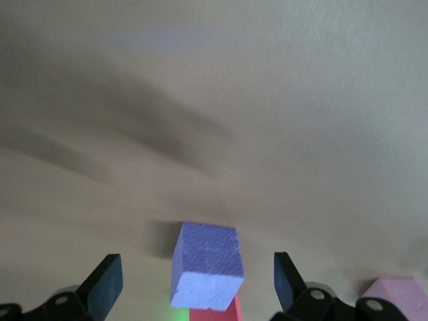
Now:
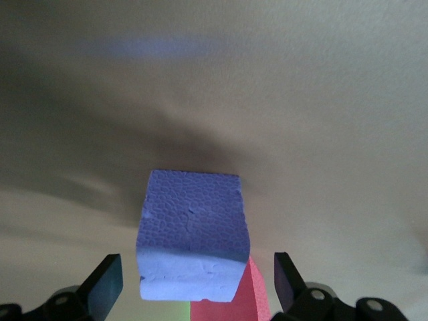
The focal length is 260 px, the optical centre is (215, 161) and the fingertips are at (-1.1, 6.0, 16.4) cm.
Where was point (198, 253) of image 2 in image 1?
[215, 277]
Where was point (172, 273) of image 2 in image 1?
[196, 289]
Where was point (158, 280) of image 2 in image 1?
[186, 293]
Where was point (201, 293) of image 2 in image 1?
[208, 303]
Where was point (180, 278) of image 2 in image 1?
[199, 292]
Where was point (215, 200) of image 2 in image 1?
[223, 244]
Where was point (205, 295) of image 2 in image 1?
[211, 304]
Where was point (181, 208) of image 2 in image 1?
[204, 249]
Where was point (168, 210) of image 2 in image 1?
[196, 250]
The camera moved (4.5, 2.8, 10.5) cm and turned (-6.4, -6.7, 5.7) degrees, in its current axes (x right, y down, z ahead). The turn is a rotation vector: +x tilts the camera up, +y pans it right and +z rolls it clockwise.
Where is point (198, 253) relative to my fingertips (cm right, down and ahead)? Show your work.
Match in image 1: (215, 277)
Lens distortion: small
With the camera's turn undone = (215, 277) rotated by (6.4, 6.7, -5.7) degrees = (255, 243)
Disparity in x = 255 − 198 = 57 px
Pixels from centre = 255 − 215 = 40 px
Depth = (focal length × move right − pixels from centre × move ahead) ÷ disparity = (260 × 4.5 − 40 × 10.5) ÷ 57 = (1170 − 420) ÷ 57 = 750 ÷ 57 = 13.2 cm
Right of the camera = (x − centre x) × depth ÷ focal length = (198 − 215) × 13.2 ÷ 260 = -0.9 cm
Down from the camera = (y − centre y) × depth ÷ focal length = (253 − 161) × 13.2 ÷ 260 = 4.7 cm
From the fingertips = (right, down, depth) − fingertips = (-0.9, 4.7, 13.2) − (-1.1, 6.0, 16.4) = (0.2, -1.3, -3.2) cm
Is that point where the fingertips would close? maybe
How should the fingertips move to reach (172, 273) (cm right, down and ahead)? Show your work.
Match in image 1: (196, 289)
Lens distortion: small
With the camera's turn undone = (196, 289) rotated by (6.4, 6.7, -5.7) degrees = (237, 254)
Disparity in x = 237 − 172 = 65 px
Pixels from centre = 237 − 215 = 22 px
Depth = (focal length × move right − pixels from centre × move ahead) ÷ disparity = (260 × 4.5 − 22 × 10.5) ÷ 65 = (1170 − 231) ÷ 65 = 939 ÷ 65 = 14.4 cm
Right of the camera = (x − centre x) × depth ÷ focal length = (172 − 215) × 14.4 ÷ 260 = -2.4 cm
Down from the camera = (y − centre y) × depth ÷ focal length = (273 − 161) × 14.4 ÷ 260 = 6.2 cm
From the fingertips = (right, down, depth) − fingertips = (-2.4, 6.2, 14.4) − (-1.1, 6.0, 16.4) = (-1.3, 0.2, -2.0) cm
Is that point where the fingertips would close? yes
